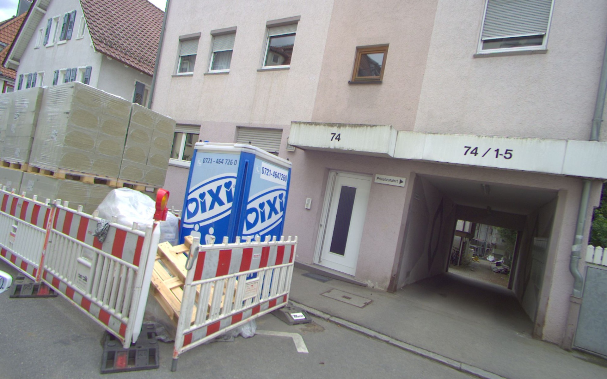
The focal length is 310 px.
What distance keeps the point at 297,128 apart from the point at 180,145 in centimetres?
544

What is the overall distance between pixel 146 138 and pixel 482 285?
12.2 metres

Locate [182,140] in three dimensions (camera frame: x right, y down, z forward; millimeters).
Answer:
(-3936, -1802, 10061)

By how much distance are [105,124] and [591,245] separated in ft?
24.8

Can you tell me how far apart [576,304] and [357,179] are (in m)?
4.12

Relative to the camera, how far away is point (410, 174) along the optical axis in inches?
241

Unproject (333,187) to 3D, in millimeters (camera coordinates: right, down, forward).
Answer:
(647, -235, 7186)

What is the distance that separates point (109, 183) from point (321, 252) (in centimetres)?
437

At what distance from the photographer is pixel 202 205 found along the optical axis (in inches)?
176

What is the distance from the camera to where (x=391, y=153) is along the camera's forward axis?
5.88 metres

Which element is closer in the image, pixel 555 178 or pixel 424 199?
pixel 555 178

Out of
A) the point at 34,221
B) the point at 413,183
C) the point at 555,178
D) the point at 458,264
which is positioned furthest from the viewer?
the point at 458,264

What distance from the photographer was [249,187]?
425 cm

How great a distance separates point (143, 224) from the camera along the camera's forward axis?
13.5ft

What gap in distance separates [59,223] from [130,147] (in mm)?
1641

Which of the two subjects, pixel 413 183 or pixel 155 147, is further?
pixel 413 183

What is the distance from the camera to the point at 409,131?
6197 millimetres

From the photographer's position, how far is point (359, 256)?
21.8 ft

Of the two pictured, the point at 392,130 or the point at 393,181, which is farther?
the point at 393,181

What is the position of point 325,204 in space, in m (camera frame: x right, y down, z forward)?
(0.47, 0.15, 7.21)

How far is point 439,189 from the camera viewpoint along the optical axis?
9.14m

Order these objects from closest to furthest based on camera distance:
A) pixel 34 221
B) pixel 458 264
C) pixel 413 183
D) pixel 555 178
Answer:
pixel 34 221 < pixel 555 178 < pixel 413 183 < pixel 458 264

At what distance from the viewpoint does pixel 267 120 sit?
809 centimetres
